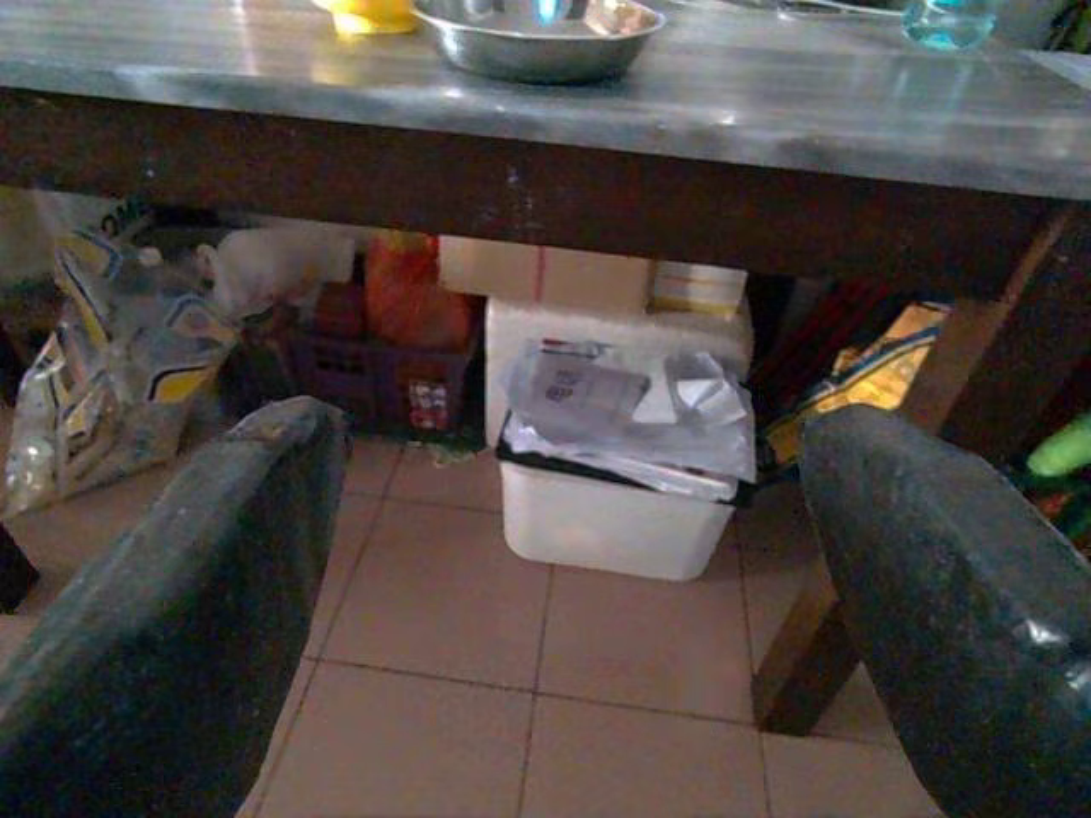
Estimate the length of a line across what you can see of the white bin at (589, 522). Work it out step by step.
True size ≈ 29.0 cm
Edges: (503, 503), (712, 551)
Size in pixels = √((712 - 503)² + (551 - 503)²) = 214 px
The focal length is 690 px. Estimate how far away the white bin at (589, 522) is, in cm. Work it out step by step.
Depth = focal length × true size / size in pixels = 690 × 29.0 / 214 = 93.5 cm
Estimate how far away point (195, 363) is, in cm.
99.4
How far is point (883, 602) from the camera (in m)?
0.08
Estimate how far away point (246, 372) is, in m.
1.12
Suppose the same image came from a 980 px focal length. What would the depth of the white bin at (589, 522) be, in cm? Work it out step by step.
Depth = focal length × true size / size in pixels = 980 × 29.0 / 214 = 132.8 cm
